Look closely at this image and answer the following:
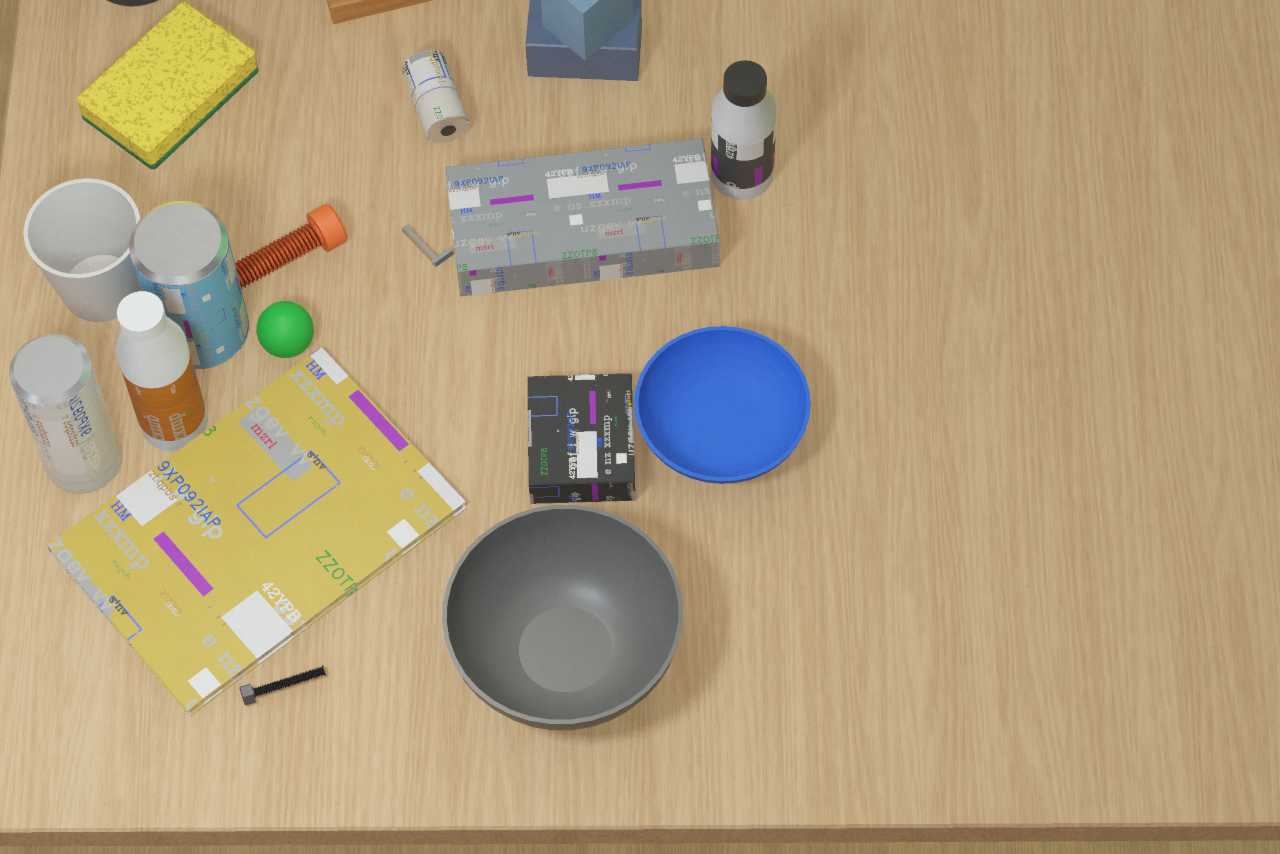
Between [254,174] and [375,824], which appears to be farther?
[254,174]

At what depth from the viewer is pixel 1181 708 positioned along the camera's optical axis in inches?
79.22

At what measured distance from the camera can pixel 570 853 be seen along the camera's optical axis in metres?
2.817

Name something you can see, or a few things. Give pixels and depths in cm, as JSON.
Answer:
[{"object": "bowl", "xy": [722, 404], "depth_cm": 211.9}, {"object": "box", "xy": [580, 438], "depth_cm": 207.9}]

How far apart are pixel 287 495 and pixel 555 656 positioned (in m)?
0.217

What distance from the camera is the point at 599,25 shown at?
2.191 meters

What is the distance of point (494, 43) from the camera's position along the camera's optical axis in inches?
89.32

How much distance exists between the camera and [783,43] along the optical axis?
2265mm

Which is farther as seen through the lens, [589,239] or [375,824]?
[589,239]

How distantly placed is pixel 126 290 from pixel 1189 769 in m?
0.793

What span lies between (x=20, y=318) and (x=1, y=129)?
3.567ft

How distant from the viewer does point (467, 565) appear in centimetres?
200.8

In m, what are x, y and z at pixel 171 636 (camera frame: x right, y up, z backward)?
(-0.310, -0.139, -2.035)

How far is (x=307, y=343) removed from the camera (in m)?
2.127

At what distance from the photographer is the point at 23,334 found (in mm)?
2156

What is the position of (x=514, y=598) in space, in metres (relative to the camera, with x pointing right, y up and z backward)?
(-0.083, -0.114, -2.043)

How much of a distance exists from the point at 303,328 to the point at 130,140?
0.209 m

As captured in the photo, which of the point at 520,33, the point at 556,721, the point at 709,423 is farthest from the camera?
the point at 520,33
